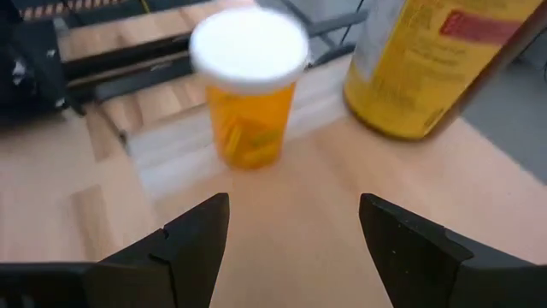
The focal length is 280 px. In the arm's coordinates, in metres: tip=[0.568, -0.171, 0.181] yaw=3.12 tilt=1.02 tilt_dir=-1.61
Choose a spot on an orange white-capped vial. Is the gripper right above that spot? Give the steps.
Orange white-capped vial: pixel (249, 85)
Spot straight below the gripper: (292, 231)
Offset right in the picture ≈ -0.020 m
Offset up in the picture ≈ 0.026 m
Picture right, in the arm's axes = (cos(yaw), sin(yaw)) = (cos(3.12), sin(3.12)) = (-1.000, 0.022)
Picture up, in the arm's axes = (-sin(yaw), cos(yaw)) = (-0.022, -1.000)
Move = offset right · picture right + offset up · picture up = -0.020 · (-1.000, 0.022) + 0.026 · (-0.022, -1.000) = (0.019, -0.026) m
Goal = tip + move = (0.568, -0.171) + (0.019, -0.026) = (0.587, -0.197) m
Distance to move = √(0.019² + (-0.026)²) = 0.032 m
Lined up (within 0.02 m)? 0.032 ≥ 0.02, so no
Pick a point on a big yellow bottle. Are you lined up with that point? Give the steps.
Big yellow bottle: pixel (432, 60)
Spot straight below the gripper: (292, 231)
Offset right in the picture ≈ 0.058 m
Offset up in the picture ≈ 0.053 m
Picture right, in the arm's axes = (cos(yaw), sin(yaw)) = (cos(3.12), sin(3.12)) = (-1.000, 0.022)
Picture up, in the arm's axes = (-sin(yaw), cos(yaw)) = (-0.022, -1.000)
Move = offset right · picture right + offset up · picture up = 0.058 · (-1.000, 0.022) + 0.053 · (-0.022, -1.000) = (-0.059, -0.052) m
Goal = tip + move = (0.568, -0.171) + (-0.059, -0.052) = (0.509, -0.223) m
Distance to move = √((-0.059)² + (-0.052)²) = 0.079 m
Lined up (within 0.02 m)? 0.079 ≥ 0.02, so no
